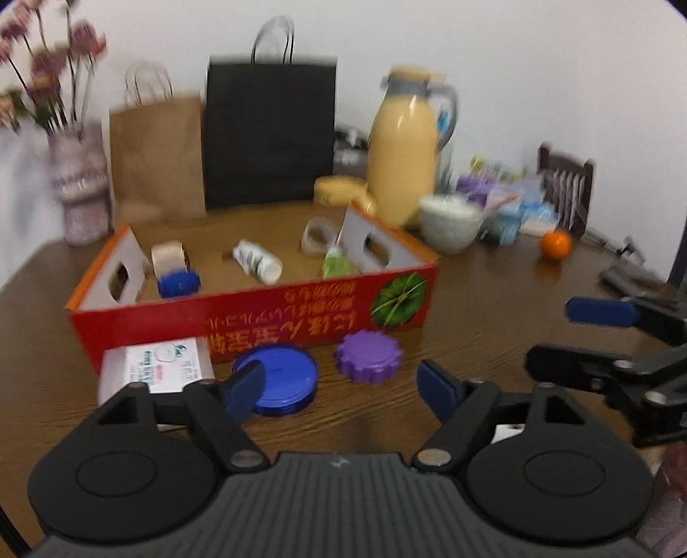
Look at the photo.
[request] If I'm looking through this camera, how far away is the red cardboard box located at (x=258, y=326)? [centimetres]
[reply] About 24.6 cm.
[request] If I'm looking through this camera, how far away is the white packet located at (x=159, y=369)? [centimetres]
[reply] About 18.2 cm.
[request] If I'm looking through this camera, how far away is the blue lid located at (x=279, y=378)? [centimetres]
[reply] About 22.7 cm.
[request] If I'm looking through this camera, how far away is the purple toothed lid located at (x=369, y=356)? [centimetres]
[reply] About 25.1 cm.
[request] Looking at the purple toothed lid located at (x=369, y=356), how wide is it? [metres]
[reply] About 0.054 m.
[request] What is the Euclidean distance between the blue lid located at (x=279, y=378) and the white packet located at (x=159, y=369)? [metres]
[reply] About 0.088 m.
